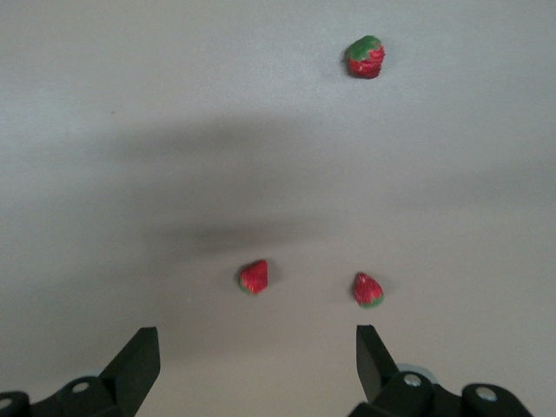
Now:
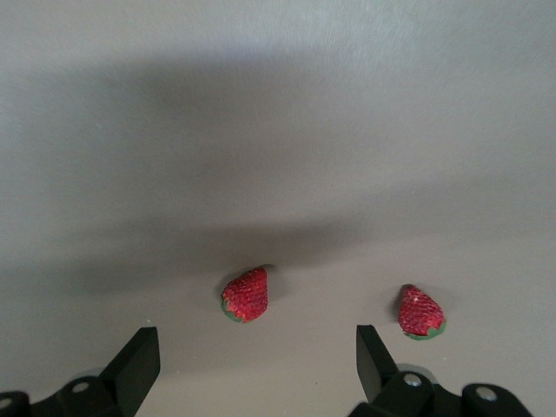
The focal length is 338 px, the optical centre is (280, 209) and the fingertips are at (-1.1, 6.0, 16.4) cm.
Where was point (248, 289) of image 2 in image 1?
[255, 272]
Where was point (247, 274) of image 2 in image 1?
[254, 264]
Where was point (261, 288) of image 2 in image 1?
[264, 272]
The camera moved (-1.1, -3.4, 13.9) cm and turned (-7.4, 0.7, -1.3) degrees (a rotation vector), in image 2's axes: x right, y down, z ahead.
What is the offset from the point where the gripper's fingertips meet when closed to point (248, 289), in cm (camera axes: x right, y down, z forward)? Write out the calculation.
In image 1: (255, 272)
Lens distortion: small
Corrected for the turn = (255, 272) rotated by (7.4, -0.7, 1.3) degrees = (250, 227)
Shift in y = 227 − 289 = -62 px
Pixels from centre = 227 − 209 = 18 px
Depth = (focal length × move down − pixels from centre × move ahead) / shift = (338 × (-3.4) − 18 × 13.9) / (-62) = (-1149.2 − 250.2) / (-62) = -1399.4 / (-62) = 22.6 cm
Right of the camera = (x − centre x) × depth / focal length = (248 − 280) × 22.6 / 338 = -2.1 cm
Down from the camera = (y − centre y) × depth / focal length = (289 − 209) × 22.6 / 338 = 5.3 cm
From the fingertips = (right, down, depth) − fingertips = (-2.1, 5.3, 22.6) − (-1.1, 6.0, 16.4) = (-1.0, -0.7, 6.2) cm
Between the fingers? no
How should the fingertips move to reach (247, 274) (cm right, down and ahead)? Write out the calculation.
In image 1: (254, 264)
Lens distortion: small
Corrected for the turn = (254, 264) rotated by (7.4, -0.7, 1.3) degrees = (249, 219)
Shift in y = 219 − 274 = -55 px
Pixels from centre = 219 − 209 = 10 px
Depth = (focal length × move down − pixels from centre × move ahead) / shift = (338 × (-3.4) − 10 × 13.9) / (-55) = (-1149.2 − 139) / (-55) = -1288.2 / (-55) = 23.4 cm
Right of the camera = (x − centre x) × depth / focal length = (247 − 280) × 23.4 / 338 = -2.3 cm
Down from the camera = (y − centre y) × depth / focal length = (274 − 209) × 23.4 / 338 = 4.5 cm
From the fingertips = (right, down, depth) − fingertips = (-2.3, 4.5, 23.4) − (-1.1, 6.0, 16.4) = (-1.2, -1.5, 7.0) cm
Between the fingers? no
